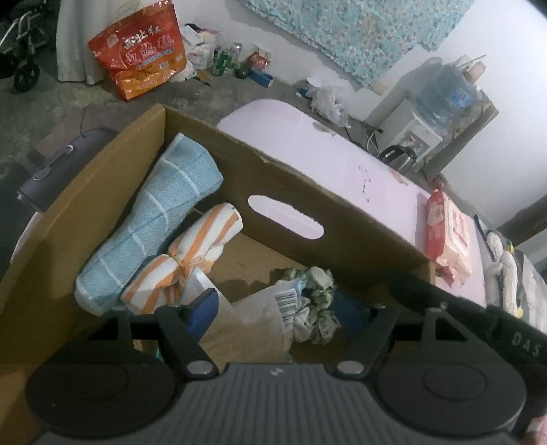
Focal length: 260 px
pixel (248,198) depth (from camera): 9.0 inches
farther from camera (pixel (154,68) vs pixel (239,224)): Pixel (154,68)
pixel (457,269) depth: 14.7 inches
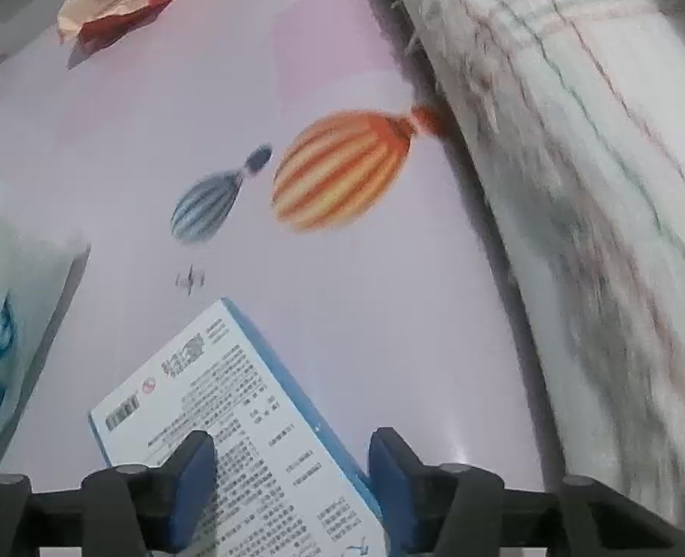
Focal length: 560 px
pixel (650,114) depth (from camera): 4.8 inches
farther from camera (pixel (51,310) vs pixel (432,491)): Pixel (51,310)
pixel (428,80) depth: 8.8 inches
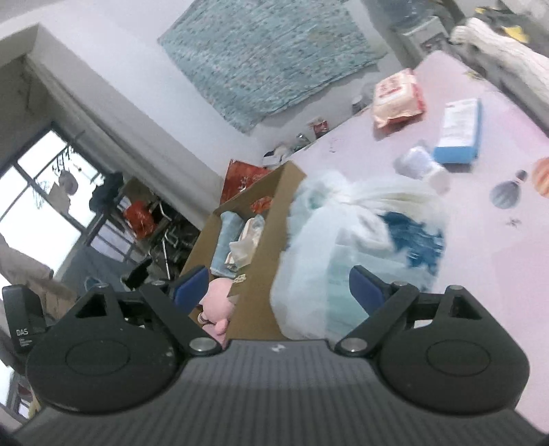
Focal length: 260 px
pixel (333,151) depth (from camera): 24.3 inches
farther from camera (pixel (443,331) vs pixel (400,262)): Pixel (400,262)
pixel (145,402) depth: 1.3 inches
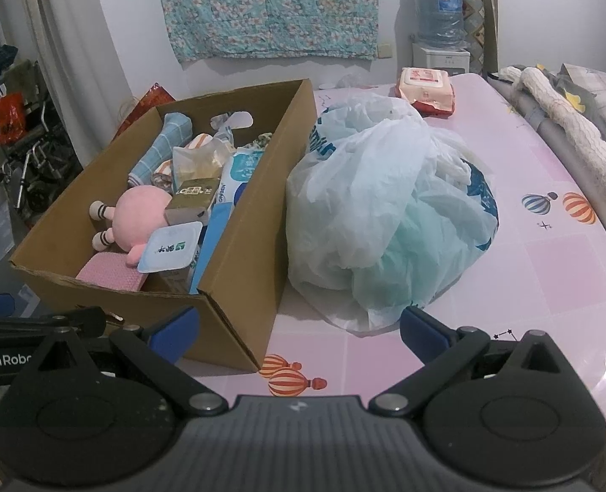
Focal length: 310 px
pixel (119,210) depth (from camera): 13.1 inches
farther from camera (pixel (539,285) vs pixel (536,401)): Pixel (539,285)
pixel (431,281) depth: 9.0 inches
